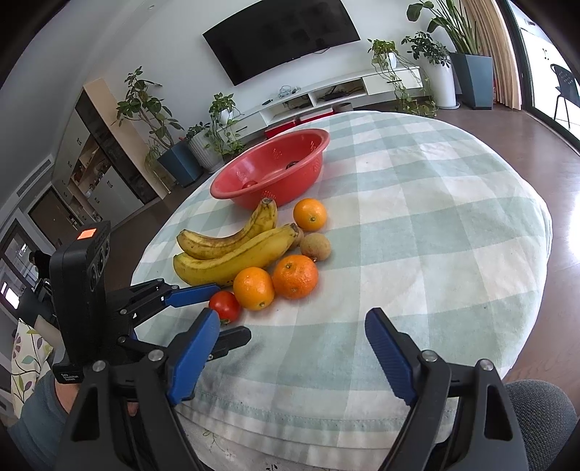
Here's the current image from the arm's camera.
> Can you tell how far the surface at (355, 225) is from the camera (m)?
Around 0.223 m.
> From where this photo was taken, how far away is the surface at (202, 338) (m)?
The surface at (202, 338) sits about 0.090 m away.
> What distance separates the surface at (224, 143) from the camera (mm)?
The surface at (224, 143) sits about 2046 mm away.
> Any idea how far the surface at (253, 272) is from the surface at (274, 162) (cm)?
I get 26.6 cm.
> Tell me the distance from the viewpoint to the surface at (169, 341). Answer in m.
0.217 m, roughly.
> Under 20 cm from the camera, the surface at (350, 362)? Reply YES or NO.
YES
